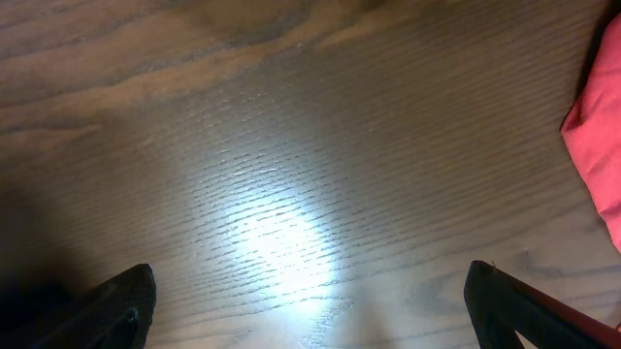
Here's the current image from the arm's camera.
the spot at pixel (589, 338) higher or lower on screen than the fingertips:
lower
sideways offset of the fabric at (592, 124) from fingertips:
right: 17.6 cm
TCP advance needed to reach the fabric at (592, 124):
11.8 cm
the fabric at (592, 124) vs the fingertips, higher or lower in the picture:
higher
